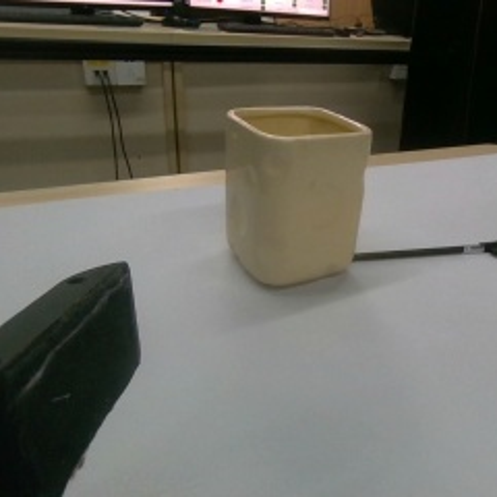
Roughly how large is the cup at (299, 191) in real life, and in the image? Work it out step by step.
Real span ≈ 13.4 cm
Opposite edges: (299, 106), (299, 282)
Span in the image = 282 - 106 = 176 px
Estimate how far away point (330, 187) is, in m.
0.290
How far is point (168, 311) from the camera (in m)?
0.287
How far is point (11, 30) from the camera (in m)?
1.009
